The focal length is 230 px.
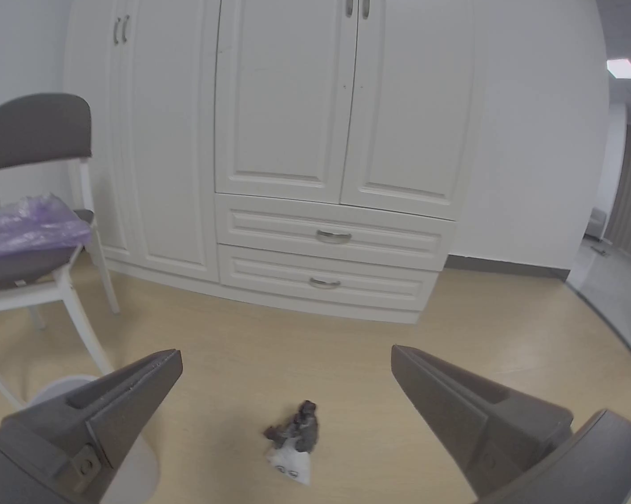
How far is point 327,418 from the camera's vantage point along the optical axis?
1.763 ft

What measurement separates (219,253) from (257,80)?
588mm

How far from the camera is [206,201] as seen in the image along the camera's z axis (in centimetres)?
69.9

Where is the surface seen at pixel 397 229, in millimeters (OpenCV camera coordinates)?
(258, -67, 714)

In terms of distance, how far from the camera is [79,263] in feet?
2.836

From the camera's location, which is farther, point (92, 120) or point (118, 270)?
point (118, 270)

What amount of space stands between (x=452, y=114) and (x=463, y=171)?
0.554ft

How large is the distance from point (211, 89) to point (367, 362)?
98.0 cm

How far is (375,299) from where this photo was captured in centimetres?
84.1

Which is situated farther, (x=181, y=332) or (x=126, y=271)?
(x=126, y=271)

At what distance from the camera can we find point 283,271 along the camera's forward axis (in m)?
0.808

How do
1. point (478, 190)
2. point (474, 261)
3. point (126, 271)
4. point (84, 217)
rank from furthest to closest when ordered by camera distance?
point (474, 261) > point (478, 190) > point (126, 271) > point (84, 217)

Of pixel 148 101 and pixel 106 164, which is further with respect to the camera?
pixel 106 164

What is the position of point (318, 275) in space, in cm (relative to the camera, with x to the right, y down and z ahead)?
(1.0, 8.0, 80.6)

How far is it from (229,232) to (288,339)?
423 millimetres

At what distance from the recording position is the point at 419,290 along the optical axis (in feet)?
2.674

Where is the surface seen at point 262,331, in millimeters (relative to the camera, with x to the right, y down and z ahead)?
(-183, 283, 782)

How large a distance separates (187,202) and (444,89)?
880 millimetres

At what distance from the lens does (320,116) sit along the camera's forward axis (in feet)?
1.900

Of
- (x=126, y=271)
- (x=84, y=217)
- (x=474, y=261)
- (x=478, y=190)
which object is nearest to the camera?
(x=84, y=217)

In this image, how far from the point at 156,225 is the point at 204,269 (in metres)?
0.257

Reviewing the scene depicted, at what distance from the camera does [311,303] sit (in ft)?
2.877

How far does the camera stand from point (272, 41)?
1.574 ft
